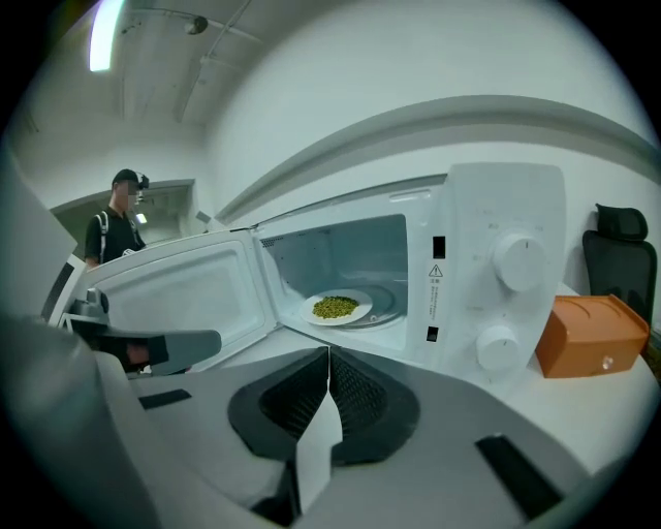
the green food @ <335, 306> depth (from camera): 32 cm
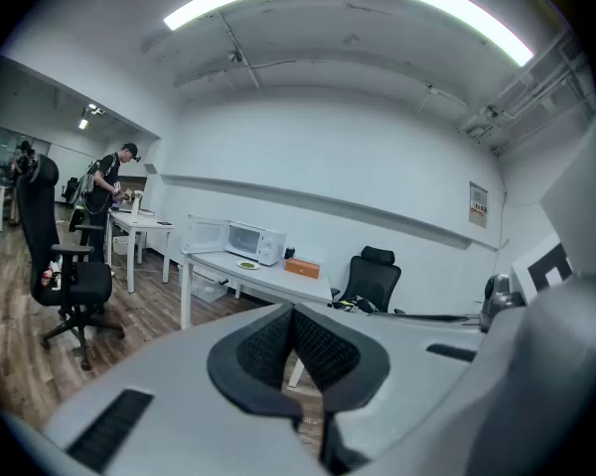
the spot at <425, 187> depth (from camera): 142 cm
